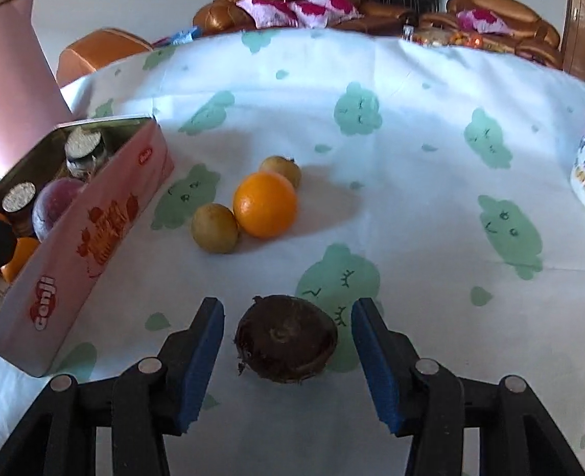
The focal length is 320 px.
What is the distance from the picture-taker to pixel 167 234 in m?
0.188

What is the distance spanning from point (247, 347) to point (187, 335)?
0.071ft

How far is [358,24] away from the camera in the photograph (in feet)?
7.204

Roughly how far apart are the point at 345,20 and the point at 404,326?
2.911m

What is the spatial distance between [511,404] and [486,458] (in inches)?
0.61

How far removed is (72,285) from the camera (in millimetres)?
146

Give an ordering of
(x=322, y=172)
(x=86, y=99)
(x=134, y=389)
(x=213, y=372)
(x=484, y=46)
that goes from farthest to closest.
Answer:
(x=484, y=46)
(x=86, y=99)
(x=322, y=172)
(x=213, y=372)
(x=134, y=389)

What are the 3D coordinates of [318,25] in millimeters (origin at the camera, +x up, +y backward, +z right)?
(1665, -2051, 211)

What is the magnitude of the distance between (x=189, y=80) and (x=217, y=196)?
0.622 feet

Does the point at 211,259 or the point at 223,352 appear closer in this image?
the point at 223,352

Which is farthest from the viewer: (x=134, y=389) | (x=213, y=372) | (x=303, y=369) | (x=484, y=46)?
(x=484, y=46)

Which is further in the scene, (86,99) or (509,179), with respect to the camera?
(86,99)

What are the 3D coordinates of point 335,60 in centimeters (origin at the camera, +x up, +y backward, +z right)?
(17.3, -26.9, 4.3)

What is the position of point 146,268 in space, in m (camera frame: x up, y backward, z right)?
(-0.019, -0.171, -0.086)

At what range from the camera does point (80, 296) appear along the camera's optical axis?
15.3 centimetres

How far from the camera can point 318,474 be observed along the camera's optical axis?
0.313 ft

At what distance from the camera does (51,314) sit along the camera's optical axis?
0.130m

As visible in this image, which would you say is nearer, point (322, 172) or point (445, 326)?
point (445, 326)

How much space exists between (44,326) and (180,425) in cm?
12.2

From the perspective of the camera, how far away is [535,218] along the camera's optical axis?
6.56 inches

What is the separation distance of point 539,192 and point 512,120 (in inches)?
3.26

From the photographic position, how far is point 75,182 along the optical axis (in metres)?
0.163

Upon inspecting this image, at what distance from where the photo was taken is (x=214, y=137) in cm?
26.3
